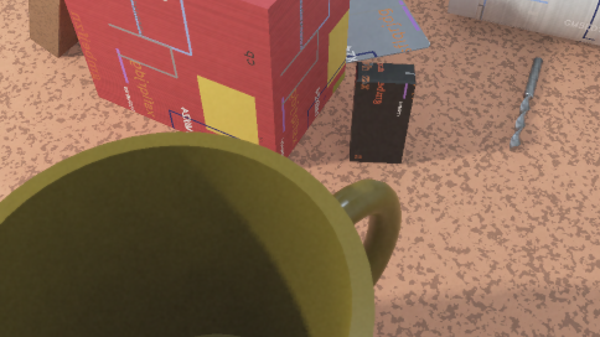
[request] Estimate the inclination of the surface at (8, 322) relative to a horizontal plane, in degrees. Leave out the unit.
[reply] 87
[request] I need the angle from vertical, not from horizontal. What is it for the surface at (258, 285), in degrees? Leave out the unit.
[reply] 6
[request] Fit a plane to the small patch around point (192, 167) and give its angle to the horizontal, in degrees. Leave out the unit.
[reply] 89
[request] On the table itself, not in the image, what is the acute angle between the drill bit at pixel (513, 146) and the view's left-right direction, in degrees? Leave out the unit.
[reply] 66
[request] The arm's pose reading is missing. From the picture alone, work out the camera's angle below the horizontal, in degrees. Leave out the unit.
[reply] 51
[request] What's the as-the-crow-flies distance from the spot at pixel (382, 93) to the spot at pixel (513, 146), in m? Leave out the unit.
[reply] 0.076
